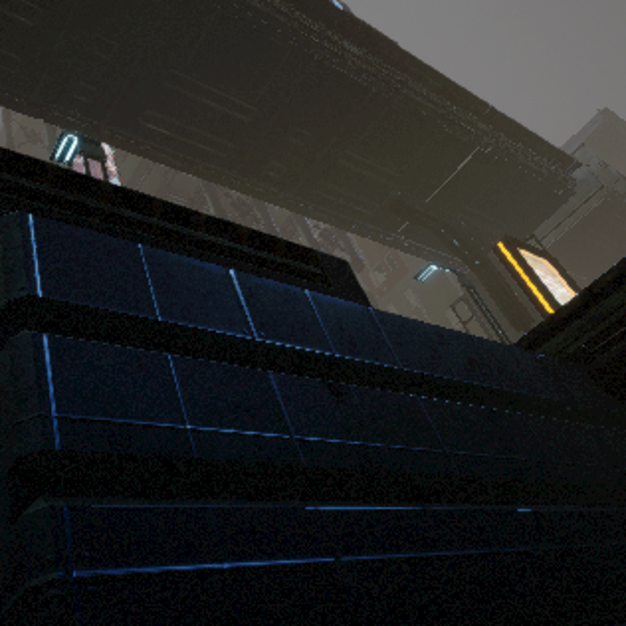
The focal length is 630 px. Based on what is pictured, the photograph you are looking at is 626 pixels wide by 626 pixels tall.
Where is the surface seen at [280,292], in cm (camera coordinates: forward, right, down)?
(485, -27, -16)

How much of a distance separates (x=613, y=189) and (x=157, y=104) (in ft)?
77.9

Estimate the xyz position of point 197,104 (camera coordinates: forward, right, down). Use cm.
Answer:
(1633, -306, -542)

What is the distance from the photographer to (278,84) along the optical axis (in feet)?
55.2

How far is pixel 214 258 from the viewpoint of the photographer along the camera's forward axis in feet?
18.5

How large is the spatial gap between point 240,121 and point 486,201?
10343mm

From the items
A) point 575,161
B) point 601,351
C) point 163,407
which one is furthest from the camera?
point 575,161

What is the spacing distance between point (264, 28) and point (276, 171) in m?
4.41

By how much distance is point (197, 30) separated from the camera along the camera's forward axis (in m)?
14.9

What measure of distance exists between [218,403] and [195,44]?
13674mm

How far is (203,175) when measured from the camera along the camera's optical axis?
62.7 ft

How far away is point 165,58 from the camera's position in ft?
49.5

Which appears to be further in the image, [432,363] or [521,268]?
[521,268]

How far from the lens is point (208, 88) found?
1613cm

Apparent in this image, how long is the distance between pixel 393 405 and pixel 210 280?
1.63m

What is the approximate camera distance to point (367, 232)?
23.9 meters

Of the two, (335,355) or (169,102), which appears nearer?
(335,355)

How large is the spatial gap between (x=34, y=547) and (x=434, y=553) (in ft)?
8.01

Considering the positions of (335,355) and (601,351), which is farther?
(601,351)

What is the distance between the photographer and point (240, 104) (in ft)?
55.2

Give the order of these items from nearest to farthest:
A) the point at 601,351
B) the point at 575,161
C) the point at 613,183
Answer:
1. the point at 601,351
2. the point at 575,161
3. the point at 613,183

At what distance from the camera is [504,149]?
2204 cm

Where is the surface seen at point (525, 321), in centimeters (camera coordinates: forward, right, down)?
(2083, 646, 29)
